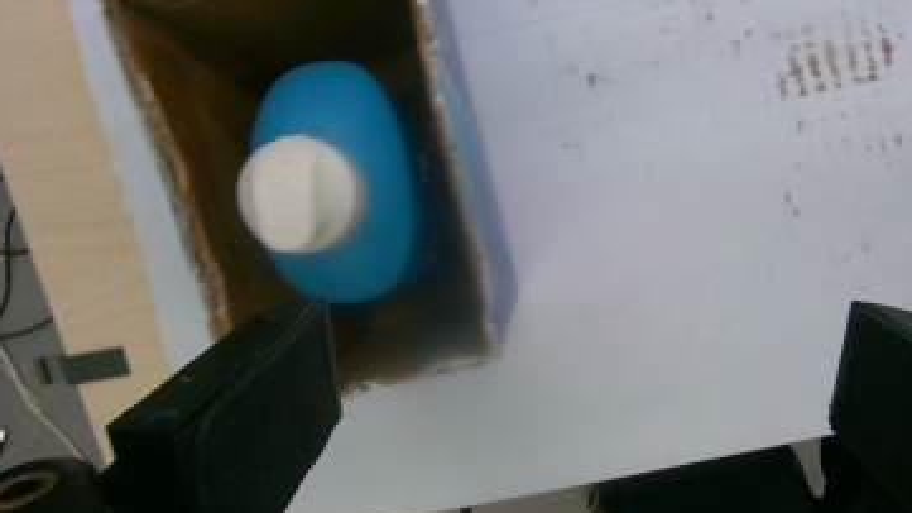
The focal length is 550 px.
**Range to the cardboard box at <213, 36> in centimetres?**
approx. 22.3 cm

**Compute the norm of the vector from the cardboard box at <213, 36> to the blue plastic bottle at <329, 188>. [centimetres]**
approx. 12.8 cm

**How long would the blue plastic bottle at <329, 188> be if I held it up to a ruler in centimetres?**
approx. 8.4 cm

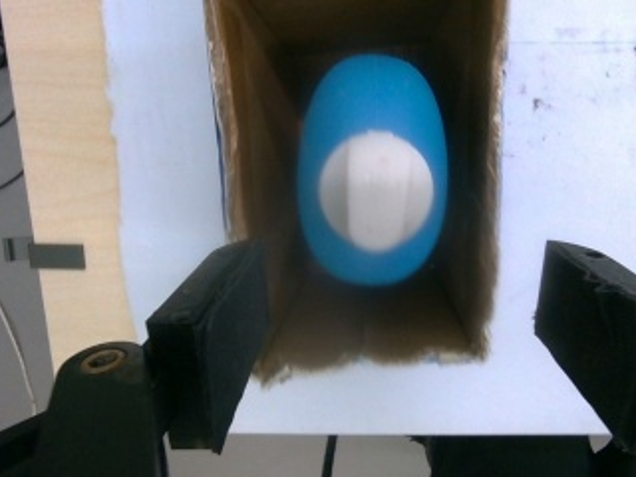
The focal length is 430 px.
**Range to the cardboard box at <416, 320> in centimetres?**
approx. 19.0 cm

**Compute the norm of the vector from the white cap at <376, 179> to the cardboard box at <416, 320>. [centimetres]**
approx. 9.3 cm

